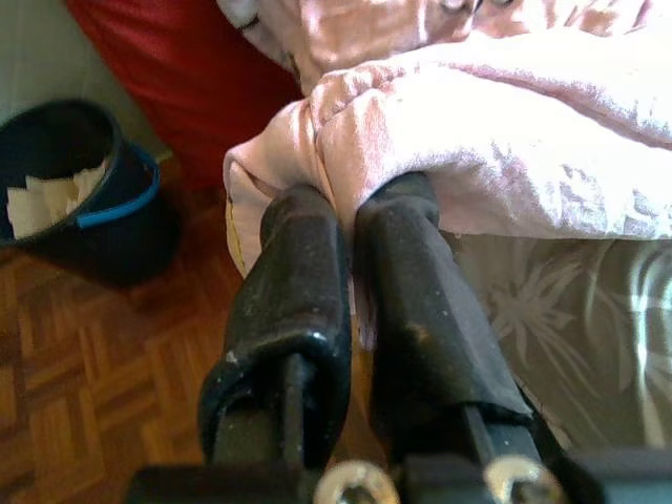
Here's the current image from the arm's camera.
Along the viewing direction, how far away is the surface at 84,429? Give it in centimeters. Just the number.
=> 79.7
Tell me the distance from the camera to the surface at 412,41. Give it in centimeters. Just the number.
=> 44.2
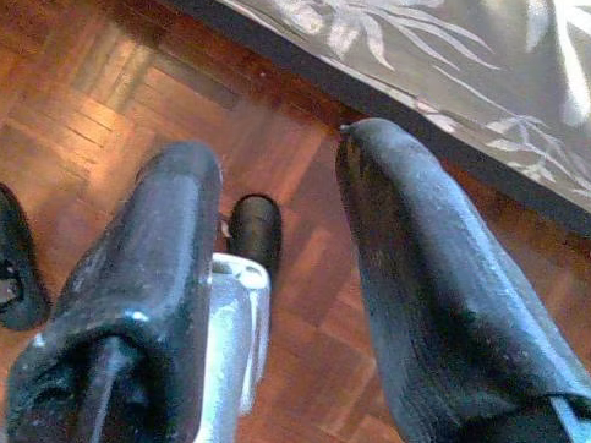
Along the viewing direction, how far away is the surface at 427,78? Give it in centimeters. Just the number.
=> 39.9
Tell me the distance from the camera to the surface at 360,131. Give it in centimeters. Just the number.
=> 9.3
